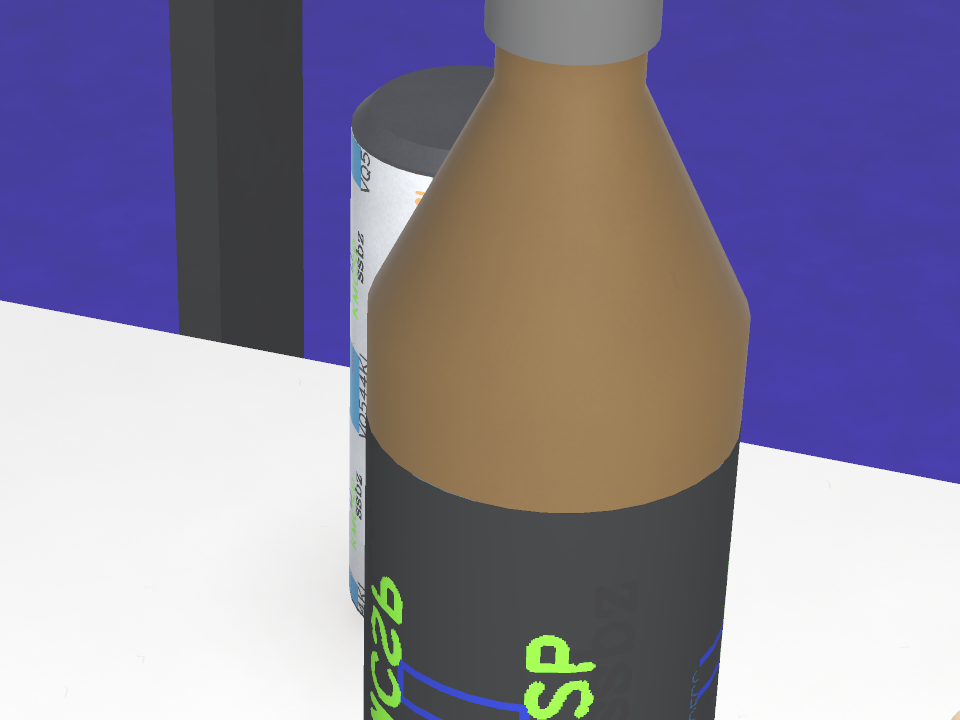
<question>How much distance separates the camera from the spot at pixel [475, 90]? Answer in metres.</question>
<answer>About 0.608 m.</answer>
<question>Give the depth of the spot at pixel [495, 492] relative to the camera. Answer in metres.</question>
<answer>About 0.466 m.</answer>
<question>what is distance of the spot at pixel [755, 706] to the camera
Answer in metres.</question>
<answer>About 0.635 m.</answer>
